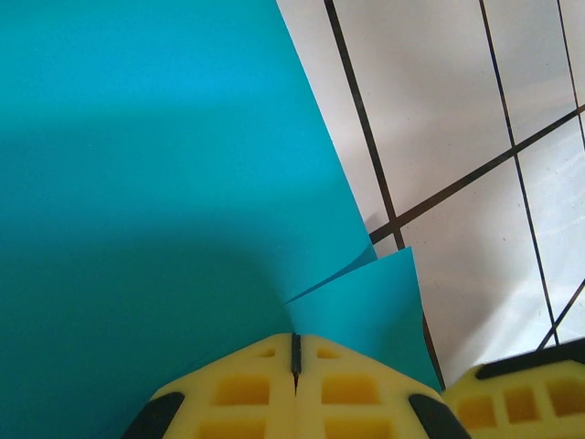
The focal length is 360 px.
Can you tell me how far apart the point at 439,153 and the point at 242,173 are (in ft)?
0.288

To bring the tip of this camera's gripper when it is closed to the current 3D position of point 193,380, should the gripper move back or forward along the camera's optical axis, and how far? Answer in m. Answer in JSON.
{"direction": "back", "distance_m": 0.026}

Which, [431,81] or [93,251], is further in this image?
[431,81]

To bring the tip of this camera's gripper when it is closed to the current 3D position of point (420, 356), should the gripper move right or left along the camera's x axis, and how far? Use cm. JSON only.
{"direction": "right", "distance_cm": 4.3}

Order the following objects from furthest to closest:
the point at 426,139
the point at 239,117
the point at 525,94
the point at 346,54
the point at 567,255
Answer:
1. the point at 567,255
2. the point at 525,94
3. the point at 426,139
4. the point at 346,54
5. the point at 239,117

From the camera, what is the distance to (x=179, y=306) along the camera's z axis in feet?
0.263

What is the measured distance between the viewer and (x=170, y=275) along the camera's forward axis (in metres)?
0.079

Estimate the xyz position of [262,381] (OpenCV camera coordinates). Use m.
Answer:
(-0.005, 0.031, 0.069)

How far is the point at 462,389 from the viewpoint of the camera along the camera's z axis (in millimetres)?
109

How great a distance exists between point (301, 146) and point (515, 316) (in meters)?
0.143

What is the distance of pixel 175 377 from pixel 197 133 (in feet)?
0.181

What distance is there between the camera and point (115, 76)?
7.5 cm

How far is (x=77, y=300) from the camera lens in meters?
0.069

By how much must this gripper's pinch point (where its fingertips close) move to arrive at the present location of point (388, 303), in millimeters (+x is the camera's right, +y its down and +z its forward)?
(30, -8, 23)

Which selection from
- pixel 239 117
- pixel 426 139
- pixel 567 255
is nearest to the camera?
pixel 239 117

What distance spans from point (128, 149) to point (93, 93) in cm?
1.2

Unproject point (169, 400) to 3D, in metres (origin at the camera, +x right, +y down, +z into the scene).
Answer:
(-0.021, 0.030, 0.061)

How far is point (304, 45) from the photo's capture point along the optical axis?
0.105 metres

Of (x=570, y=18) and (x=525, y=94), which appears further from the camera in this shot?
(x=570, y=18)

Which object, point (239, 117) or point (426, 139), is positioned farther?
point (426, 139)

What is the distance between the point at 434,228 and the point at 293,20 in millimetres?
88

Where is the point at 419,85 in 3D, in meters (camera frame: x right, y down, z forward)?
(0.048, -0.051, 0.136)

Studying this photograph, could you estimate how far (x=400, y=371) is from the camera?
11.8 cm

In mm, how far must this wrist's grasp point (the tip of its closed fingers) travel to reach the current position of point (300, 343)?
11

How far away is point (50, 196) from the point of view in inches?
2.65

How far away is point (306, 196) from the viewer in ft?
0.330
